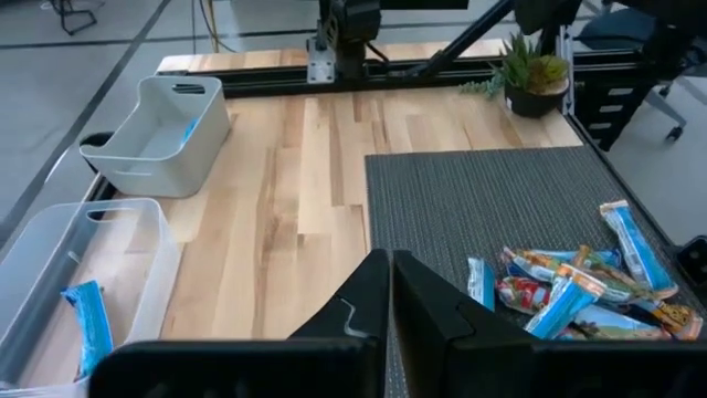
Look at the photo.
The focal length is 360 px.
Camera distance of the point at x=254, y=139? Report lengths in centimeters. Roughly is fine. 59
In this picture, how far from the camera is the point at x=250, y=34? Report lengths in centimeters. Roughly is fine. 268
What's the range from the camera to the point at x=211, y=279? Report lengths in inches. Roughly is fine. 17
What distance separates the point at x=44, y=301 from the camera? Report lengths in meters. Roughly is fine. 0.39
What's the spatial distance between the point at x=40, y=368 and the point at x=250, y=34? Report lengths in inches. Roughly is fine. 109
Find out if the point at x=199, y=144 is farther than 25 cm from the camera Yes.
